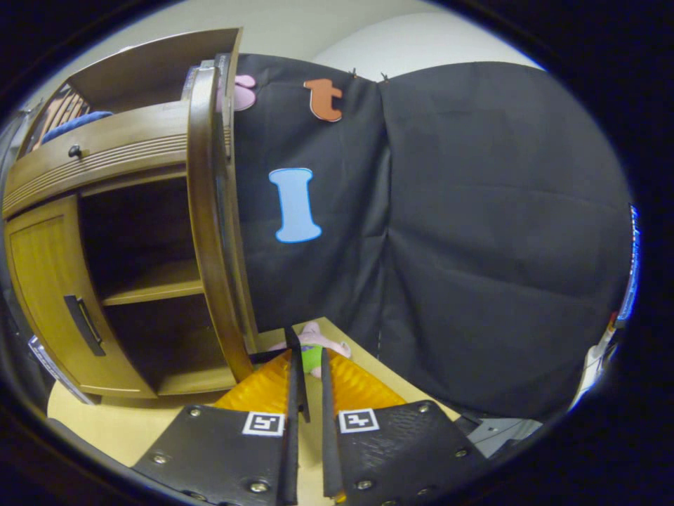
pixel (x=421, y=322) z-depth: 90 cm
closer one (pixel (x=335, y=211), pixel (x=348, y=317)): Pixel (x=335, y=211)
range pixel (x=421, y=322) to pixel (x=432, y=299): 14 cm
dist pixel (x=335, y=211) to pixel (x=302, y=273): 30 cm
